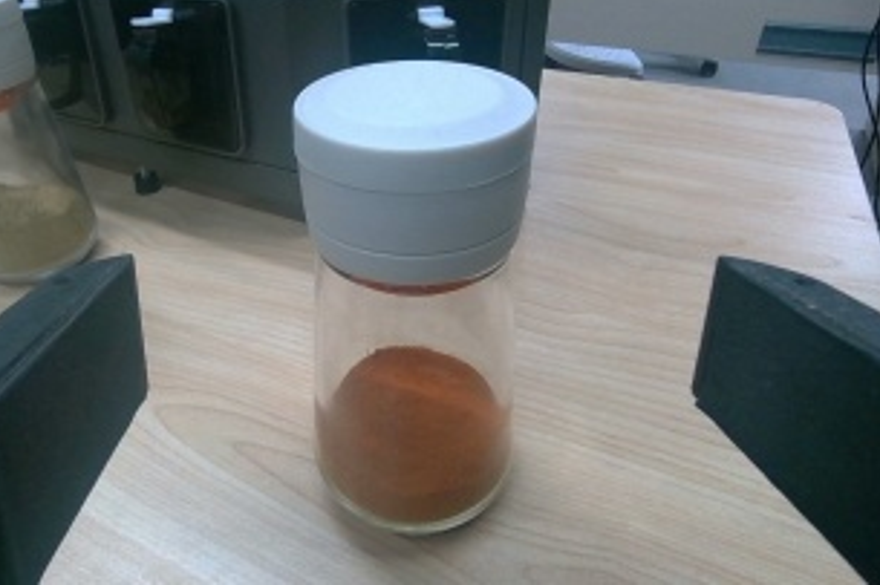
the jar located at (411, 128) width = 5 cm
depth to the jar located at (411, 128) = 12 cm
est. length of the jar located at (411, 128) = 13 cm
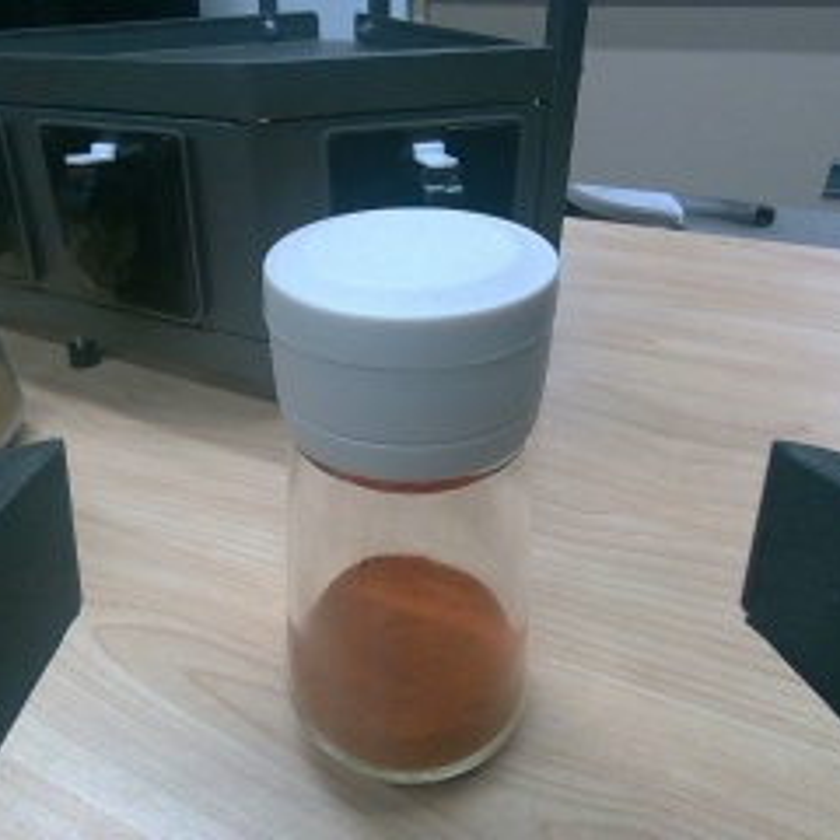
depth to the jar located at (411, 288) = 12 cm
